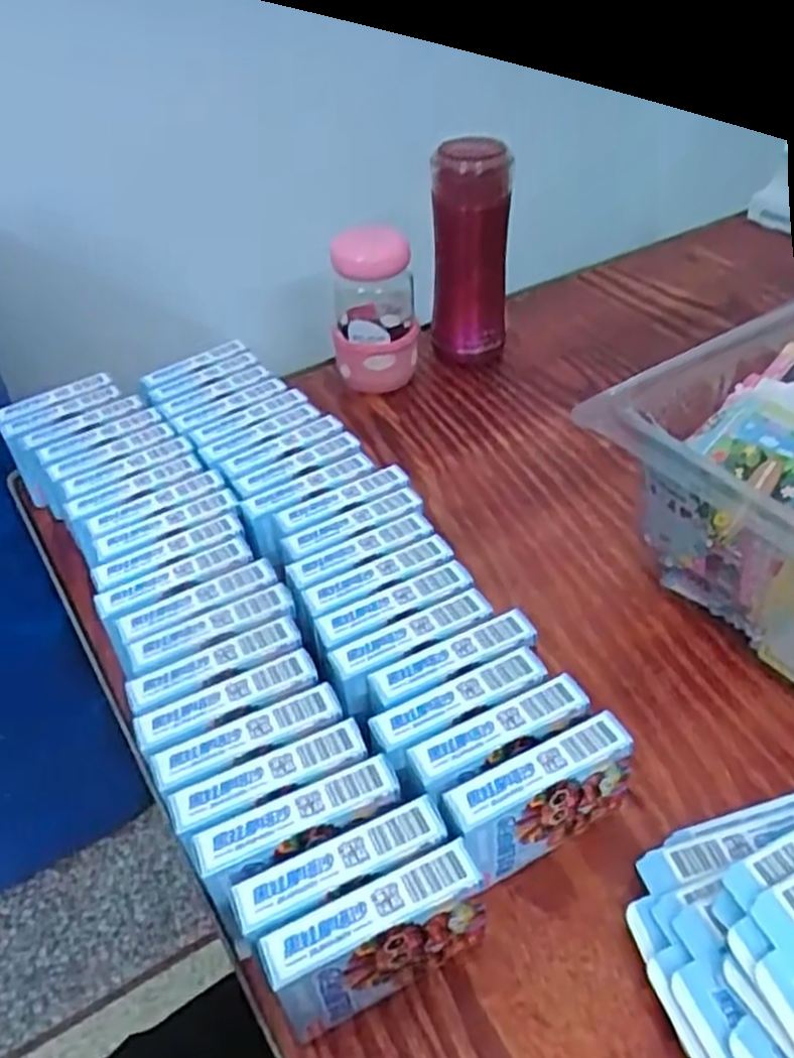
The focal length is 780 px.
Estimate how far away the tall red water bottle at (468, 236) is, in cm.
68.0
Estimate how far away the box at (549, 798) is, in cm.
37.2
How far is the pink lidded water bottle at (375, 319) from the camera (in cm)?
68.1
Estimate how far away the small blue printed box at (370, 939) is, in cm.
33.2
